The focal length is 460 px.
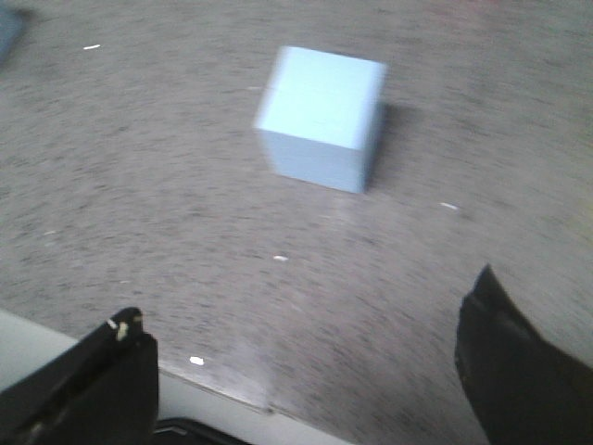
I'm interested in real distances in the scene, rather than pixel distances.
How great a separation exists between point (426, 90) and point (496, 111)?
0.049 meters

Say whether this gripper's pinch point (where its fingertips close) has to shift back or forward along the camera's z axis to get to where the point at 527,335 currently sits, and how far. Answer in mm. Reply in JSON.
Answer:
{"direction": "back", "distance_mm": 25}

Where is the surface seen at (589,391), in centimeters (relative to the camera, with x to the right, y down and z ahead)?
(4.7, 2.8, 7.2)

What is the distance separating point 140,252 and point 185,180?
5.8cm

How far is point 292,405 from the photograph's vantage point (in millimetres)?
258

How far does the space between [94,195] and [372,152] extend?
7.75 inches

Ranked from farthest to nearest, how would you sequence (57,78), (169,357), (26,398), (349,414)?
(57,78), (169,357), (349,414), (26,398)

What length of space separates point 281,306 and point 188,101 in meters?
0.172

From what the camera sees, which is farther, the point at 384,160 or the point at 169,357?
the point at 384,160

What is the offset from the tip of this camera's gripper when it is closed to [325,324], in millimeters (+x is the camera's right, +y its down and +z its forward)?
(16, 35, 156)

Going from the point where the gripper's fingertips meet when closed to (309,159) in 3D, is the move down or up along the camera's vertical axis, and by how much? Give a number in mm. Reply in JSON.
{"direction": "up", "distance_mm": 64}

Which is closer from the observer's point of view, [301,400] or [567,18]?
[301,400]

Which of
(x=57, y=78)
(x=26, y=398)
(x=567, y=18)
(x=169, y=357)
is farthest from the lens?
(x=57, y=78)

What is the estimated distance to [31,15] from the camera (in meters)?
0.404

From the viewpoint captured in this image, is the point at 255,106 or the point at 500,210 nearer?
the point at 500,210

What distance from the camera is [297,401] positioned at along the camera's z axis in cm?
25.8

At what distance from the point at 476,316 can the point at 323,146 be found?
16.6 cm

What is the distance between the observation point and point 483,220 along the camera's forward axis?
0.285 meters

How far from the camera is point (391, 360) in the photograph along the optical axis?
0.854 feet

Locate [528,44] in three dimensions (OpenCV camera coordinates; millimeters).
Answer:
(169, -120, 330)

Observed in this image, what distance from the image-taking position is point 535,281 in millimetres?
267

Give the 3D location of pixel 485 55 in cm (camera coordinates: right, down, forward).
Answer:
(13.8, -11.3, 33.1)

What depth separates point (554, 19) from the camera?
13.24 inches

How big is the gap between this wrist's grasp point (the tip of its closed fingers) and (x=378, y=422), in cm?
16.2

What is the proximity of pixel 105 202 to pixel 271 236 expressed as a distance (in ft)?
0.403

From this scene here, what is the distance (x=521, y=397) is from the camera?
0.282 feet

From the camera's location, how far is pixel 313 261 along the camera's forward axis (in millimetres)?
288
